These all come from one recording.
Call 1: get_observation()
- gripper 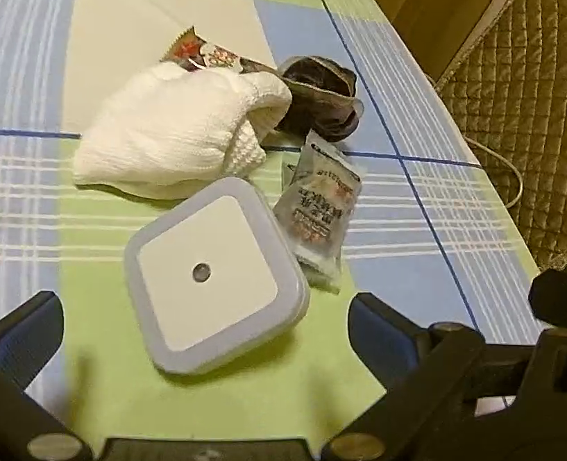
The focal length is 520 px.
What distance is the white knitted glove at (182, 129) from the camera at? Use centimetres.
22.6 centimeters.
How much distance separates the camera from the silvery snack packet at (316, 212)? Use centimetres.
26.0 centimeters.
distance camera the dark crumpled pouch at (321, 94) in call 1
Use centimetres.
27.8 centimeters.
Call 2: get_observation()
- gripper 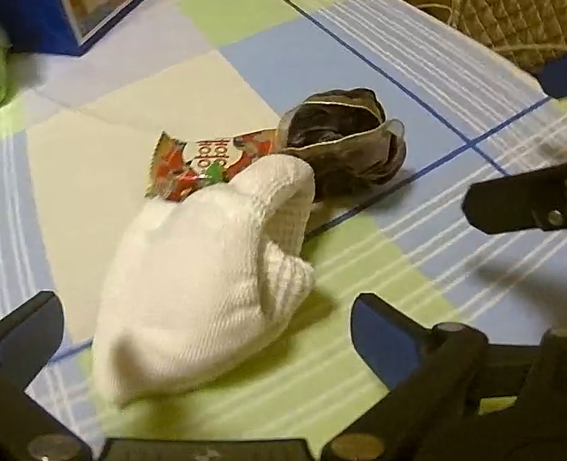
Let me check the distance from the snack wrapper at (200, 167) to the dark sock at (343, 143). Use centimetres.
7.6 centimeters.
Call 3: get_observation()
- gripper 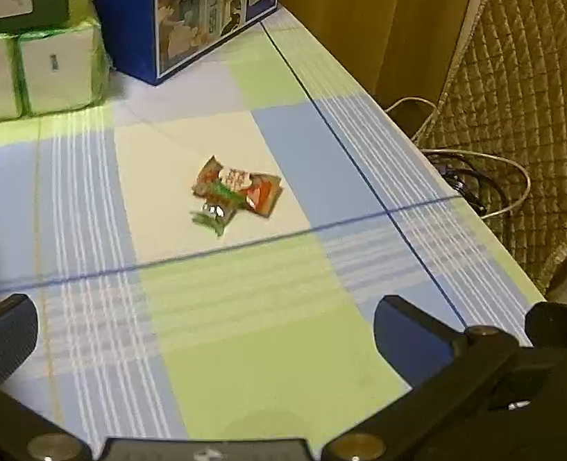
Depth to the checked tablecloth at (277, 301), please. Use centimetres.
38.2 centimeters.
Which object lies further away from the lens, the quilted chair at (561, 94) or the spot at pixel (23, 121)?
The quilted chair at (561, 94).
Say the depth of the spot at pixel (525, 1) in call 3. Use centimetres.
75.9 centimeters.
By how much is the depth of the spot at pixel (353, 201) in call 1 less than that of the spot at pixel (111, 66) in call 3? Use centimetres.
27.5 centimeters.
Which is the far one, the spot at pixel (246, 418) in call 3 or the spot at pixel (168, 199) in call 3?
The spot at pixel (168, 199) in call 3.
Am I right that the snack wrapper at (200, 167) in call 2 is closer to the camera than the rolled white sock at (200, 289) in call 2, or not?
No.
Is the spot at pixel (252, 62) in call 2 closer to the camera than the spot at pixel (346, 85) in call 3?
Yes.
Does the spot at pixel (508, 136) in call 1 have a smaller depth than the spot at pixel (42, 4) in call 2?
No.
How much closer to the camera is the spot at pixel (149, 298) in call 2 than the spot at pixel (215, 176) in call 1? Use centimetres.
5.8 centimeters.
